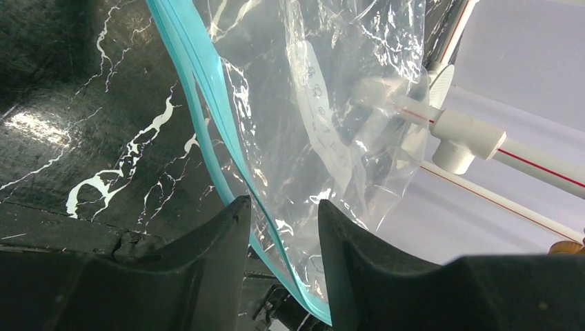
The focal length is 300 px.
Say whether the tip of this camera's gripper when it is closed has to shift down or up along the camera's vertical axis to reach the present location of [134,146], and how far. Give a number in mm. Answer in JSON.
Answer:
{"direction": "up", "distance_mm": 31}

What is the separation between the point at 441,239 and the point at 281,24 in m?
0.77

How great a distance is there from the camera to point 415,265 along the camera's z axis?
0.226 ft

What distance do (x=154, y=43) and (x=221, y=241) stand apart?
127 millimetres

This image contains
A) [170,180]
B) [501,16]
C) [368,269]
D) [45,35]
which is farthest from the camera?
[501,16]

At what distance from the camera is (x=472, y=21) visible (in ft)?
2.35

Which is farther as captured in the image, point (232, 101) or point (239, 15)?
point (232, 101)

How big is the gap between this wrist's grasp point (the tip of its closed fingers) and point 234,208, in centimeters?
3.3

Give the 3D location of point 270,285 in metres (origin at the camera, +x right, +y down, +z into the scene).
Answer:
(-0.028, 0.203, 0.518)

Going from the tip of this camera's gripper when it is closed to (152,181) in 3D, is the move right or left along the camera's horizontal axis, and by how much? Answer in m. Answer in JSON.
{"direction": "left", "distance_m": 0.091}

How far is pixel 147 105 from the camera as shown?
17.7 cm

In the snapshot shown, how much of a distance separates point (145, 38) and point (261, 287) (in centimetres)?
42.6

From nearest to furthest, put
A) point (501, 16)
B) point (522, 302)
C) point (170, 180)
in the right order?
point (522, 302) < point (170, 180) < point (501, 16)

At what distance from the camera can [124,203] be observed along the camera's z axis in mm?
197

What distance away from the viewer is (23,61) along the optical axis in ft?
0.40

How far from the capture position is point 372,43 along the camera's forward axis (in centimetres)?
36.6

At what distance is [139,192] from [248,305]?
0.35 m

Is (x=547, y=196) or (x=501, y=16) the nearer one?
(x=501, y=16)

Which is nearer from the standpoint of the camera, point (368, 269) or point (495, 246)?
point (368, 269)

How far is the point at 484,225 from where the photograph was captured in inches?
30.68

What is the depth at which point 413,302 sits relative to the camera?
0.142 ft

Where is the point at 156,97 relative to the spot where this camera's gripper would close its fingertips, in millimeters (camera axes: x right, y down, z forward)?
(-76, -60, 29)

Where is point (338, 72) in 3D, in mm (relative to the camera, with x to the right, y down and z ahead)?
(57, -107, 332)

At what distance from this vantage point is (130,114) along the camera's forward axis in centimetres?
17.1

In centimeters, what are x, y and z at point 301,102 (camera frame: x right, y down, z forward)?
(1.5, -6.7, 30.3)

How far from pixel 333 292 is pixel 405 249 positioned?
2.672 feet
